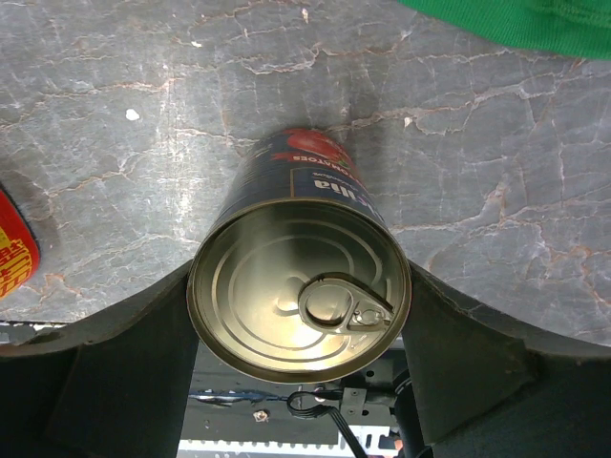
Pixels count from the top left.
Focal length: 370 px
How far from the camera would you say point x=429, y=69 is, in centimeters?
Roughly 20.1 centimeters.

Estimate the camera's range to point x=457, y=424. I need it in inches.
About 3.5 inches from the camera.

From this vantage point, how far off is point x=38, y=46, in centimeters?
Roughly 20.0 centimeters.

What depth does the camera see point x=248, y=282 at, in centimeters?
Its depth is about 11.9 centimeters.

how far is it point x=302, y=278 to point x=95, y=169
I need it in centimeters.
approx 17.4 centimeters

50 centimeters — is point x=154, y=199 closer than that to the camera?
yes

